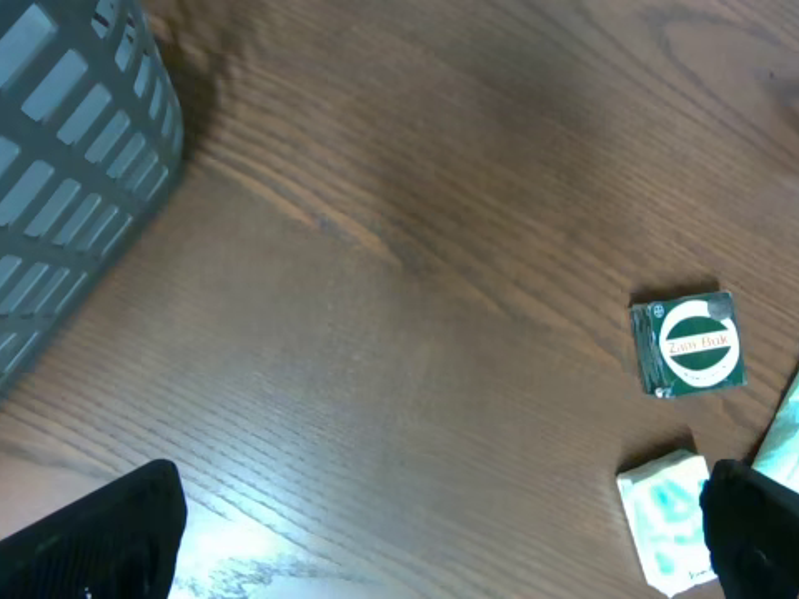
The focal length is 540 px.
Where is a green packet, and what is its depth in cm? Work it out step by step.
Position in the image: (688, 340)
Opposite edges: (638, 354), (738, 336)
Apparent size = sqrt((738 - 638)^2 + (354 - 336)^2) = 102 px
Real size: about 6.4 cm
Depth = focal length * real size / apparent size = 540 * 6.4 / 102 = 33.9 cm
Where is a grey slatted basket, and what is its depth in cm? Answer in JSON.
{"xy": [44, 115], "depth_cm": 18.2}
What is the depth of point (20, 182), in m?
0.19
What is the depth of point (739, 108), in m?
0.40
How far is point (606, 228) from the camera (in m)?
0.37
